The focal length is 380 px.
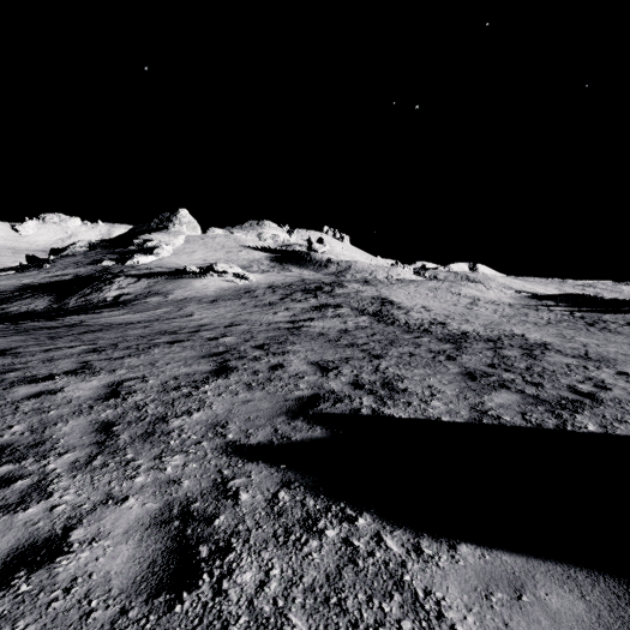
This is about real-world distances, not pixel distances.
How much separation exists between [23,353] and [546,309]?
115 feet

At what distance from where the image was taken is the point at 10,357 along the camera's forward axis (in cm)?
825

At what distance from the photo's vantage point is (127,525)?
2909 millimetres

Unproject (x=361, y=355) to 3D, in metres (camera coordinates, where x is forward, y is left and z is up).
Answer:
(9.97, -1.20, -1.08)

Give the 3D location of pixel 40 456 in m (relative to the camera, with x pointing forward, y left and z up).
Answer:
(3.89, 2.88, -1.49)

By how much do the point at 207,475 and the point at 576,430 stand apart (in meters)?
4.87

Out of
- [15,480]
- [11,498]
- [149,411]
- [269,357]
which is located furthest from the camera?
[269,357]

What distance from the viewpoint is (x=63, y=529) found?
2.81 metres

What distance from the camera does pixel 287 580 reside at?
96.3 inches

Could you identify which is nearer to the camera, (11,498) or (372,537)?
(372,537)

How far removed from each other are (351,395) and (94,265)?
186ft

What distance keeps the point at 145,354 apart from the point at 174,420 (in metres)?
4.59

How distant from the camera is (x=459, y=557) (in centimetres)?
273

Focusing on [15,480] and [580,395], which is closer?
[15,480]

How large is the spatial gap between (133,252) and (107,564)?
221 feet

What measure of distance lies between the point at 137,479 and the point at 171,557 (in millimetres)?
1191

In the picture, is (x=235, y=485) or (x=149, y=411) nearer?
(x=235, y=485)

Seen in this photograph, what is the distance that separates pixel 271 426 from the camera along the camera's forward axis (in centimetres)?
495

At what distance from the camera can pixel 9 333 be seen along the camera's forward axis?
12.6 metres

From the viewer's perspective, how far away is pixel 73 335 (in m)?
12.1

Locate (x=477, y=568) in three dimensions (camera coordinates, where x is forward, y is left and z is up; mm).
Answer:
(2633, -1109, -1742)

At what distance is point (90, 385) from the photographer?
6358mm

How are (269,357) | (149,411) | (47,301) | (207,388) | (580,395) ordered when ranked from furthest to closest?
1. (47,301)
2. (269,357)
3. (580,395)
4. (207,388)
5. (149,411)
